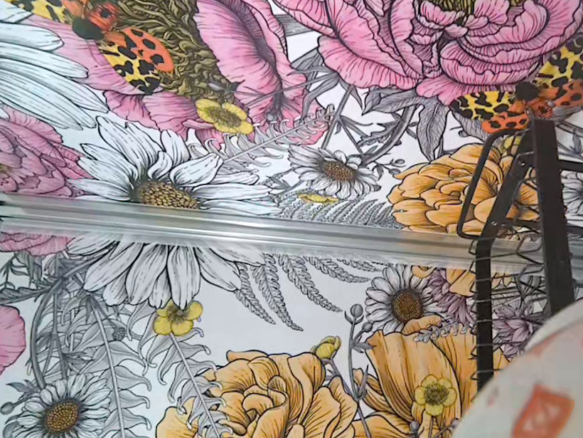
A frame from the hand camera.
How far away from the viewer does point (545, 9) sit? -> 37.8 centimetres
How far away from the viewer does point (571, 133) sit? -> 49.8 centimetres
How far away from the viewer does point (358, 404) sit? -> 71.4 centimetres
How far away from the viewer does point (142, 48) sit? -> 54.4 centimetres
How far away from the viewer does point (229, 3) sit? -> 46.6 centimetres
